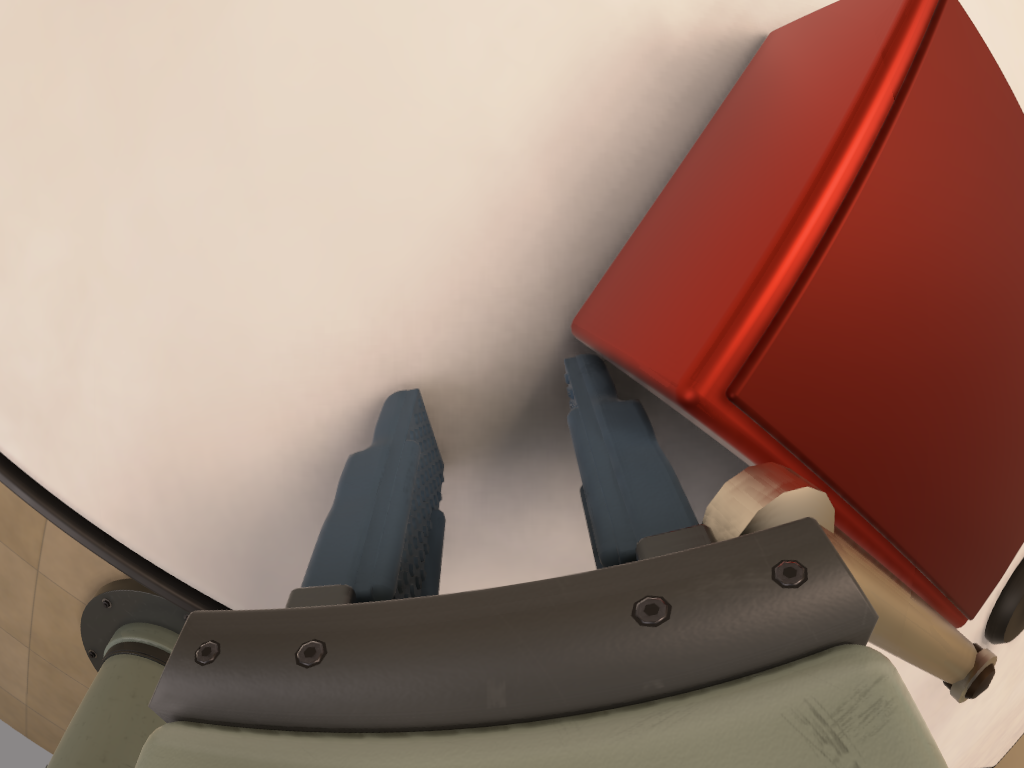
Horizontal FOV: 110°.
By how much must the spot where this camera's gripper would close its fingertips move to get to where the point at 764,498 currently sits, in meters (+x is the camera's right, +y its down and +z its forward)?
(0.041, 0.008, -0.080)

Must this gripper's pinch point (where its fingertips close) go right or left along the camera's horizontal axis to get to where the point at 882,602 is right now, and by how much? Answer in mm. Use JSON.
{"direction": "right", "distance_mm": 76}

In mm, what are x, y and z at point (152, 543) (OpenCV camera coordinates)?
(-127, 56, 153)

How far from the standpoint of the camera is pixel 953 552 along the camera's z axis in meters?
0.11

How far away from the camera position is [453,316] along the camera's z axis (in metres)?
0.15

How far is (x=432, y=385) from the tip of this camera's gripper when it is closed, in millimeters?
22

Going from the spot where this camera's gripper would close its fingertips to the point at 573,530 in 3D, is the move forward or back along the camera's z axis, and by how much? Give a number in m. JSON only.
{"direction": "forward", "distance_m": 0.023}

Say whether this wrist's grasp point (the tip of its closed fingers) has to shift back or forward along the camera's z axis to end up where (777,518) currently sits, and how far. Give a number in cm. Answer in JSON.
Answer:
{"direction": "back", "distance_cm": 8.1}

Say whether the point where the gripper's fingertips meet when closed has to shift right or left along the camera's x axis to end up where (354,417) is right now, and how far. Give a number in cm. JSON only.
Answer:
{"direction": "left", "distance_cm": 4.4}

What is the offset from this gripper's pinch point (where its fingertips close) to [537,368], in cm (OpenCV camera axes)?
(1.1, -1.4, 0.6)

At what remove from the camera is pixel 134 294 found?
0.13 m

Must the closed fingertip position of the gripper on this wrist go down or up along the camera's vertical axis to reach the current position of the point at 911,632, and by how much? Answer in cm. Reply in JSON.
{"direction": "down", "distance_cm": 4.8}

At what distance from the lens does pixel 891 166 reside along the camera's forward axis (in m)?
0.08

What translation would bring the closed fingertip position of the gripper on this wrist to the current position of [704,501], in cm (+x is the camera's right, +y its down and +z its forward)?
(7.4, 3.4, 3.0)

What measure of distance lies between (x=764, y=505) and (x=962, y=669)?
0.13 meters

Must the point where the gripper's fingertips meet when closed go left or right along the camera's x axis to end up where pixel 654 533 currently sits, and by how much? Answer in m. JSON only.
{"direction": "right", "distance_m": 0.026}

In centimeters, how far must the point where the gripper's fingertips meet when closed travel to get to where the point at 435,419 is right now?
2.0

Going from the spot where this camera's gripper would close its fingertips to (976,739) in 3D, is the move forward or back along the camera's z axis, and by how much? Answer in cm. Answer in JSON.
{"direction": "forward", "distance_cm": 24.8}
